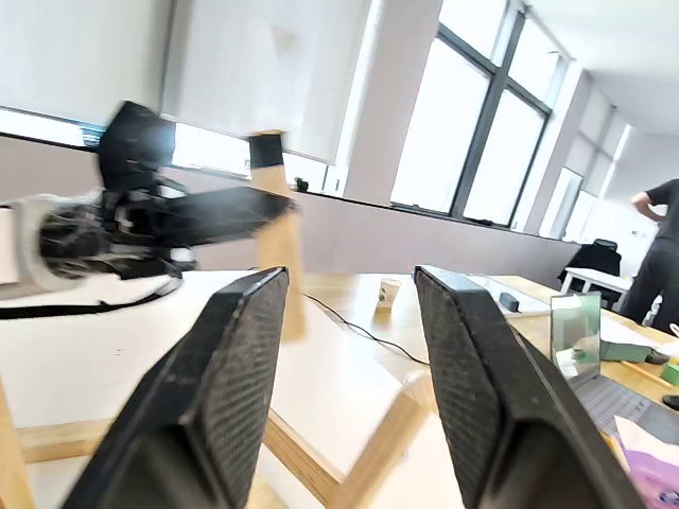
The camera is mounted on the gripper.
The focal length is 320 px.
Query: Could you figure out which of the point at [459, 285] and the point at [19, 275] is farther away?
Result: the point at [19, 275]
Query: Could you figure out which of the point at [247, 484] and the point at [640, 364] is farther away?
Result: the point at [640, 364]
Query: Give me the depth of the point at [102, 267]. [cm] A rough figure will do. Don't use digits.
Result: twenty-three centimetres
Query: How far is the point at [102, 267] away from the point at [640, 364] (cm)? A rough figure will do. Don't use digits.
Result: one hundred fifty-one centimetres
